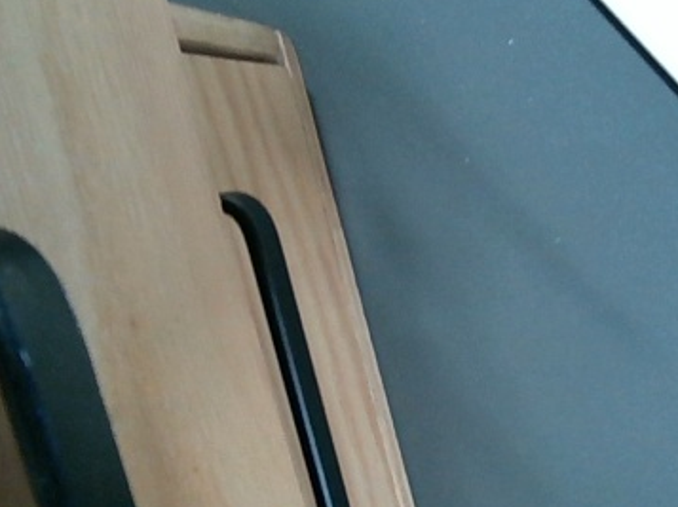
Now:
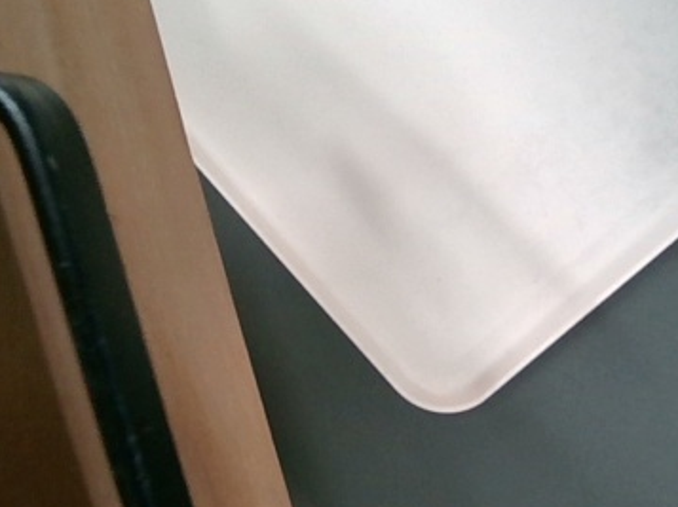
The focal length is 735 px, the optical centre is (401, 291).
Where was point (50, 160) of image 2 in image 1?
moved
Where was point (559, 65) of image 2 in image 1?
out of view
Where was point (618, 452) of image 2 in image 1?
out of view
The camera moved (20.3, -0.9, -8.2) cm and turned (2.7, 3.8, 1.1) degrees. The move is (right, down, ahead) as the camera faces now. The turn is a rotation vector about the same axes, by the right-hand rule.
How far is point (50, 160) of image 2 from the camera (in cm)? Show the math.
Same point in image 1: it moved, so can't triangulate
Estimated depth ≈ 13.7 cm
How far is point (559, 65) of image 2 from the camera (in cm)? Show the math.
Same point in image 1: out of view, so can't triangulate
Estimated depth ≈ 35.1 cm
